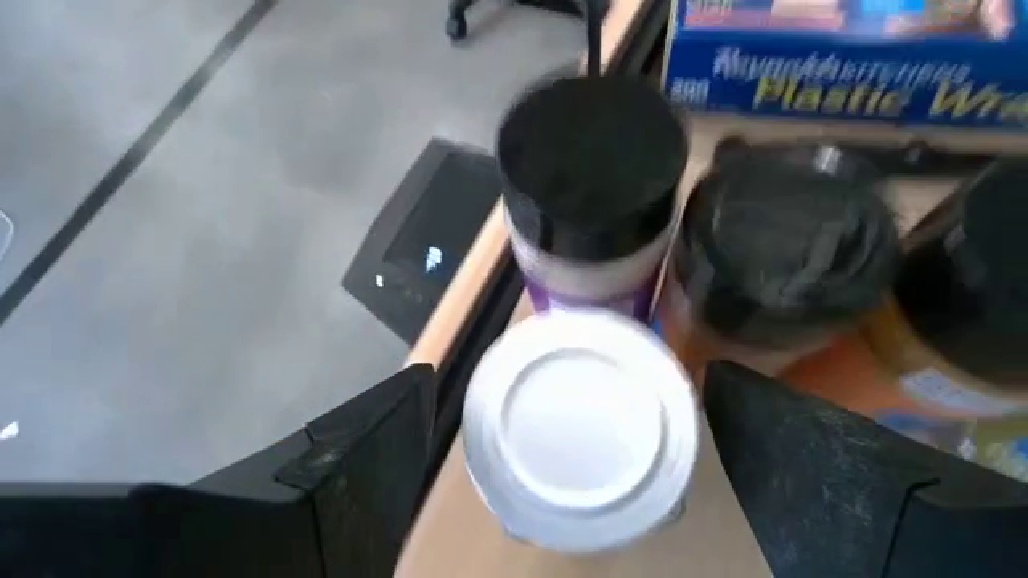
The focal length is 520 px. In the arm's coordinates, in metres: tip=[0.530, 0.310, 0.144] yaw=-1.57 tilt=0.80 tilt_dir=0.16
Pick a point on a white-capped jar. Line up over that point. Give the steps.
White-capped jar: pixel (582, 421)
Spot straight below the gripper: (566, 384)
Gap right in the picture ≈ 0.004 m
Gap up in the picture ≈ -0.012 m
Picture right, in the arm's axes = (cos(yaw), sin(yaw)) = (cos(-1.57), sin(-1.57)) = (0.001, -1.000)
Picture up, in the arm's axes = (-sin(yaw), cos(yaw)) = (1.000, 0.001)
Move = gap right · picture right + gap up · picture up = 0.004 · (0.001, -1.000) + (-0.012) · (1.000, 0.001) = (-0.012, -0.004) m
New position = tip + move = (0.530, 0.310) + (-0.012, -0.004) = (0.518, 0.306) m
Length of the move = √((-0.012)² + (-0.004)²) = 0.013 m
Lined up before moving (within 0.02 m)? 0.013 < 0.02, so yes
